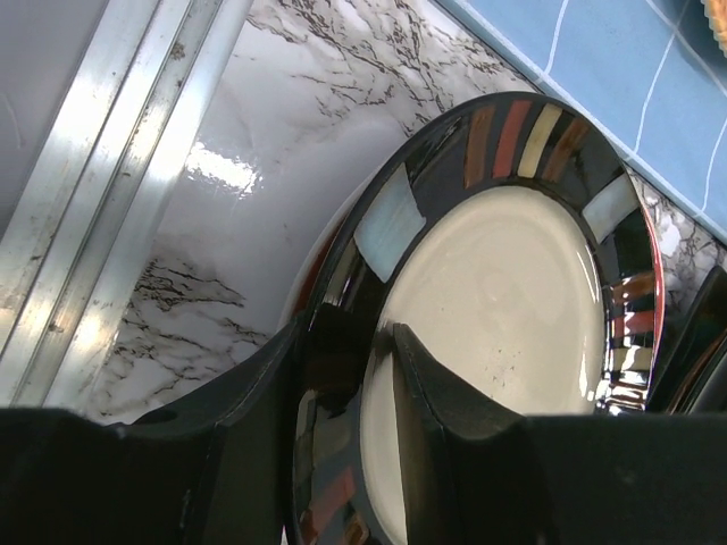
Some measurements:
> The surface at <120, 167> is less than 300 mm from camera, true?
Yep
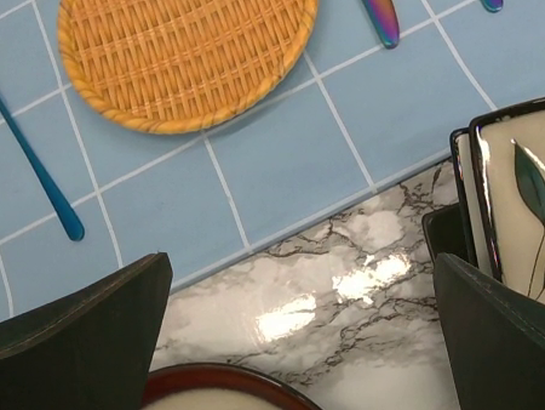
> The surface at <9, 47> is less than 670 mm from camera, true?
Yep
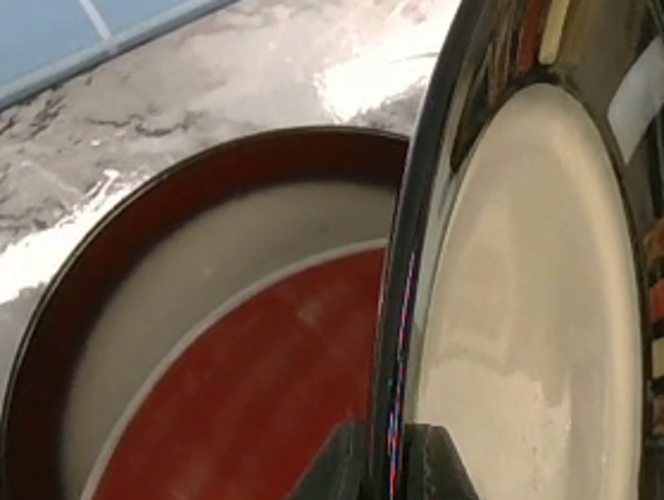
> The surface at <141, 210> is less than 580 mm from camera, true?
Yep
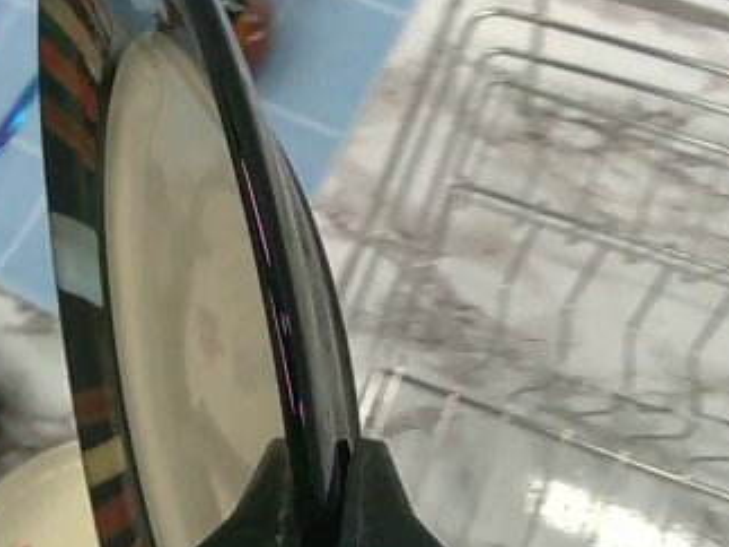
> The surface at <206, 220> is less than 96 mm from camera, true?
Nope
